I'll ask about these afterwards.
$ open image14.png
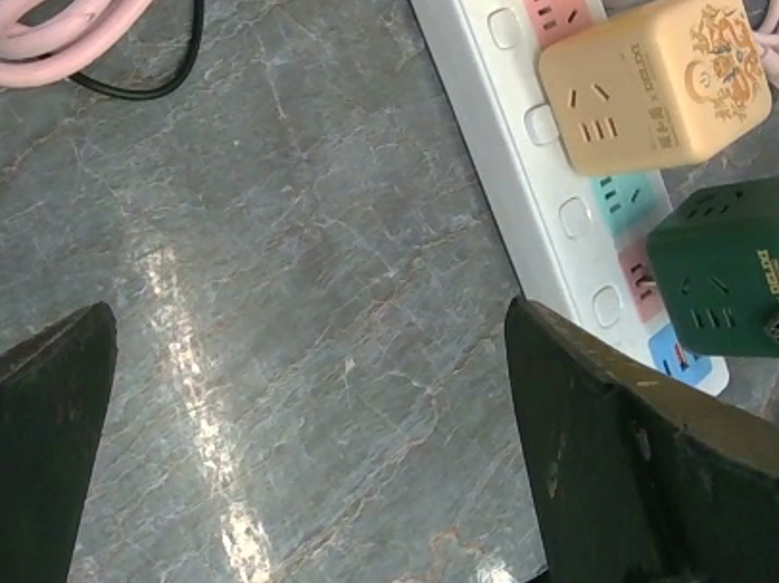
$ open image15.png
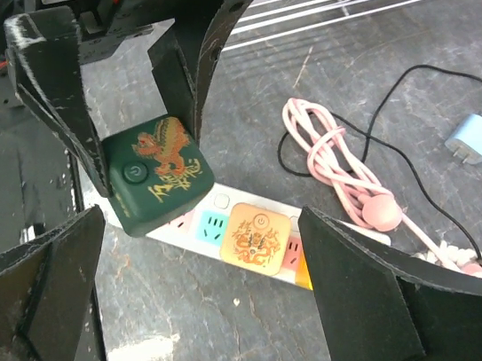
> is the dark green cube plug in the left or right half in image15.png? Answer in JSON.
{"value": "left"}
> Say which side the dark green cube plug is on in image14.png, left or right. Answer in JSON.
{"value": "right"}
